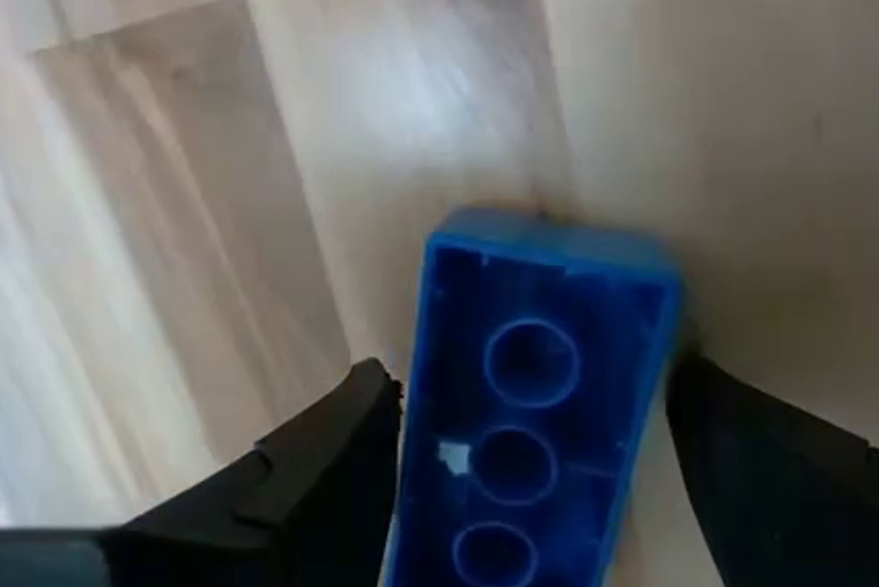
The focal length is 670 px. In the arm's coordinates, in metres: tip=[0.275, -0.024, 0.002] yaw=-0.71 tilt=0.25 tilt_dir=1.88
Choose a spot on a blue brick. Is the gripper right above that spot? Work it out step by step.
Blue brick: pixel (529, 422)
Where the gripper would land: (534, 397)
Gap right in the image ≈ 0.002 m
Gap up in the image ≈ 0.003 m
Image right, in the arm's axes = (cos(yaw), sin(yaw)) = (cos(-0.71), sin(-0.71)) = (0.758, -0.652)
Image up, in the arm's axes = (-sin(yaw), cos(yaw)) = (0.652, 0.758)
Move = gap right × image right + gap up × image up = 0.002 × (0.758, -0.652) + 0.003 × (0.652, 0.758) = (0.003, 0.001) m
Target = tip + move = (0.275, -0.024) + (0.003, 0.001) = (0.278, -0.023) m
Distance to move = √(0.003² + 0.001²) = 0.003 m
Lined up (within 0.02 m)? 0.003 < 0.02, so yes
